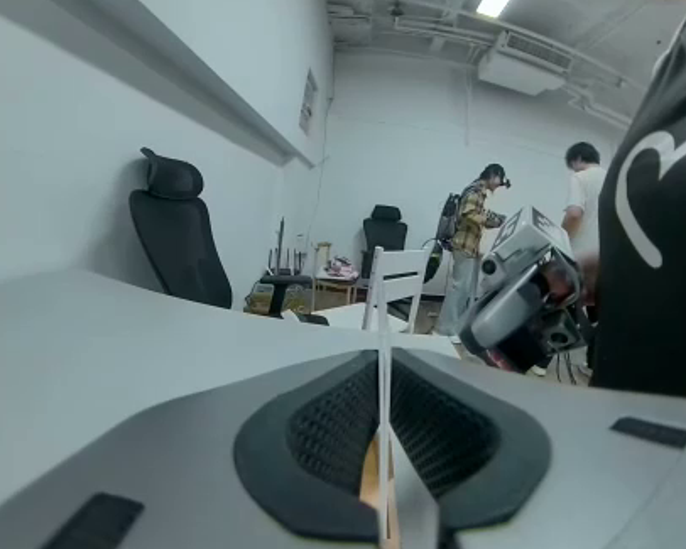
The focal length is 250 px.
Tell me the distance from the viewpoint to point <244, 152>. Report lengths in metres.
1.333
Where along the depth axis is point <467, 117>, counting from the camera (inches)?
88.5
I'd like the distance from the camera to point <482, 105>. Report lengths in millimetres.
2193
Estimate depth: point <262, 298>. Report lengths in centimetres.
181.1
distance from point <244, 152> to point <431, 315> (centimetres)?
216.5
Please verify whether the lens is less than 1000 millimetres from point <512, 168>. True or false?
false
